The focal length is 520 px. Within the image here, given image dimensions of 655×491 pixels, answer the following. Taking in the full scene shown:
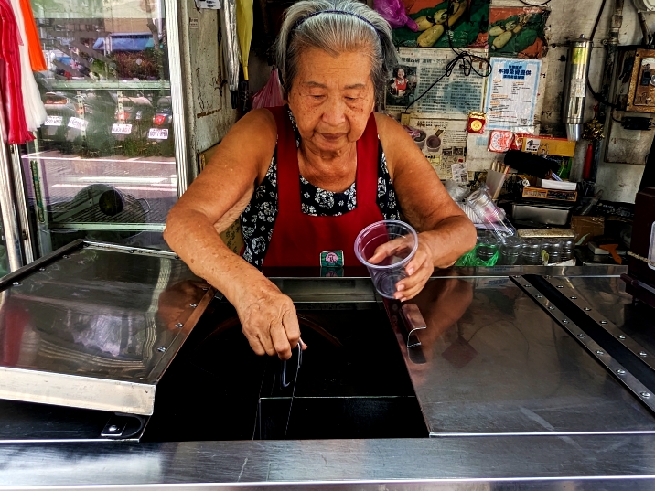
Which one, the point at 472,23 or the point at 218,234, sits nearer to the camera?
the point at 218,234

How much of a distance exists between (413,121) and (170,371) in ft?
12.5

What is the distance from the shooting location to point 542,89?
171 inches

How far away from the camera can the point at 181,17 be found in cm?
273

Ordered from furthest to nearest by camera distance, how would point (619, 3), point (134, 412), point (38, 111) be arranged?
point (619, 3), point (38, 111), point (134, 412)

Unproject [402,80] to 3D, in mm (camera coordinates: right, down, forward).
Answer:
(640, -1399, 4367)

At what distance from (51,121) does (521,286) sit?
9.26ft

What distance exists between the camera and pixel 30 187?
117 inches

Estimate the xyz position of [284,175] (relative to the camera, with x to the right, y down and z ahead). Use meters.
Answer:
(-0.15, -0.25, 1.83)

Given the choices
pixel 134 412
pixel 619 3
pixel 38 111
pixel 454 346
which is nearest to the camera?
pixel 134 412

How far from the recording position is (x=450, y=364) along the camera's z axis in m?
1.02

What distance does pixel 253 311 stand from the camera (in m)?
1.06

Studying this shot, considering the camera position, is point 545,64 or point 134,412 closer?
point 134,412

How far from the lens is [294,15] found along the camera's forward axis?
1580 mm

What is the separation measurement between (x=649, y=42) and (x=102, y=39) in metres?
4.06

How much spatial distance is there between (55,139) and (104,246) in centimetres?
198

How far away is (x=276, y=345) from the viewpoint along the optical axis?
40.4 inches

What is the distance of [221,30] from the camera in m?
3.43

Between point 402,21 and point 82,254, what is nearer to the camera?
point 82,254

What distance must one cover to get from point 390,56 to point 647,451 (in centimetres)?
133

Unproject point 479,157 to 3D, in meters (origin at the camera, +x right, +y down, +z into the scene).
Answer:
(1.34, -0.77, 4.54)

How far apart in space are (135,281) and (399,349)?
639mm

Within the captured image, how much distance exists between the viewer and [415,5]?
4.18 meters
